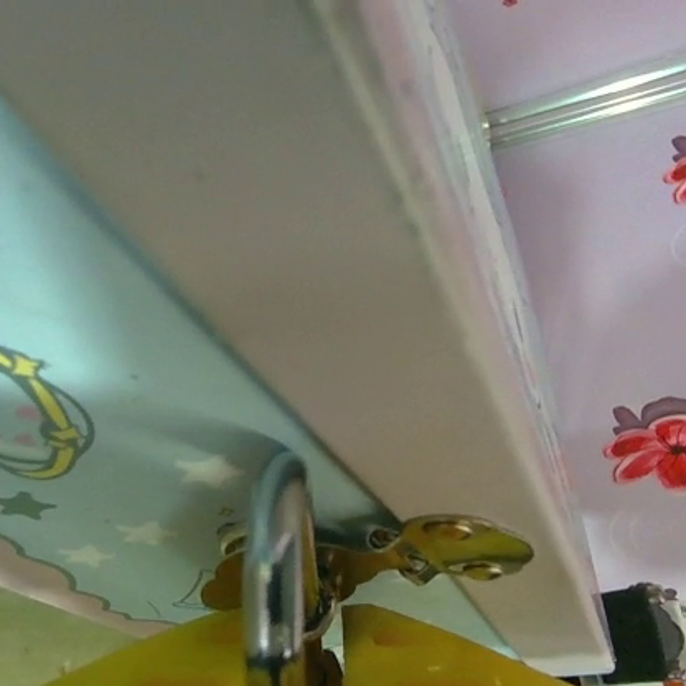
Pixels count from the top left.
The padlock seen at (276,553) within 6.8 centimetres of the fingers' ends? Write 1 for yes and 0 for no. 1
